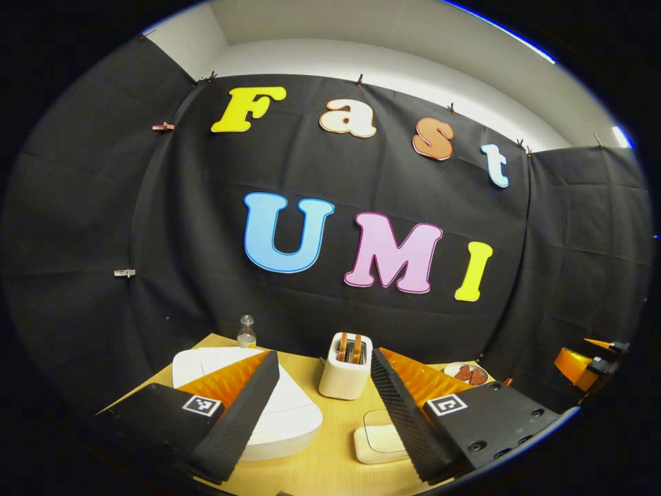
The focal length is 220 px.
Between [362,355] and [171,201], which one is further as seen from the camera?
[171,201]

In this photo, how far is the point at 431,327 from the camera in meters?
0.734

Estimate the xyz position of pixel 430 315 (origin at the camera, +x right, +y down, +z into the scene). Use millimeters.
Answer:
(382, 285, 737)

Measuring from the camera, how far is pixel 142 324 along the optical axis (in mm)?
629

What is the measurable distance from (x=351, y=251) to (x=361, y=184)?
284 millimetres

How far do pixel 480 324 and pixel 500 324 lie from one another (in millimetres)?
120

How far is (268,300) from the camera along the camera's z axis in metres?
0.763

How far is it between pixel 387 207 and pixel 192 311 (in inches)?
35.66

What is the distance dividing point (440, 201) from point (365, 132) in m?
0.423

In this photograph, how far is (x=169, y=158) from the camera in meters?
0.685

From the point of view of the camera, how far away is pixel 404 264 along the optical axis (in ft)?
2.485

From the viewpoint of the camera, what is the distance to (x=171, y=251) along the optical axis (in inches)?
28.78

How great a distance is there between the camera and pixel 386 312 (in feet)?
2.454

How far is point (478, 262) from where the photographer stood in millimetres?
722

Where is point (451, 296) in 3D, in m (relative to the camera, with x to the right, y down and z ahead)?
(0.465, 0.207, 0.736)

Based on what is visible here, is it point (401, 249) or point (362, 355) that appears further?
point (401, 249)

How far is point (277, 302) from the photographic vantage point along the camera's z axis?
763 millimetres

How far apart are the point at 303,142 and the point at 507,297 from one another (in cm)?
113.7

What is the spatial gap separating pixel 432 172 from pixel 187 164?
3.256ft

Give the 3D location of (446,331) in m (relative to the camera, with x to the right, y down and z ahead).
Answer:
(0.464, 0.372, 0.728)
